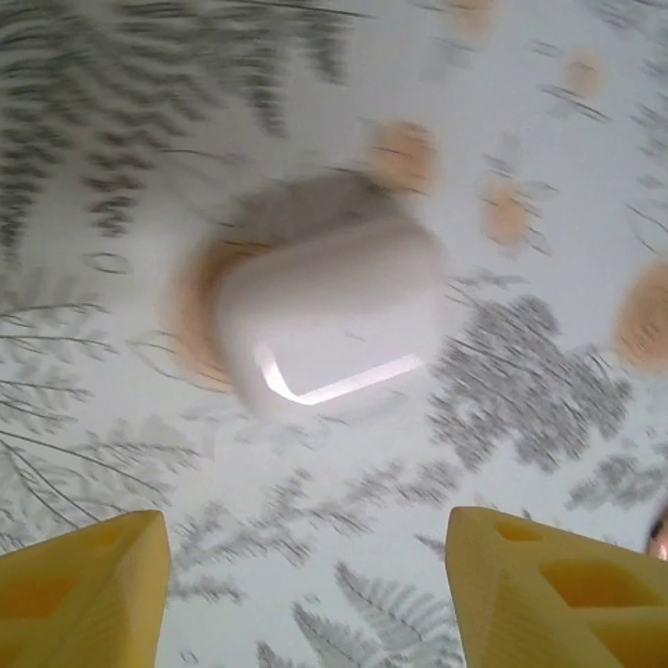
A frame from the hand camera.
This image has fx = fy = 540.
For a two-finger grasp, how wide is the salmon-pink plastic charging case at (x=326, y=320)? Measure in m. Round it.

0.06

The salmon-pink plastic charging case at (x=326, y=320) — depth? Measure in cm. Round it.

13

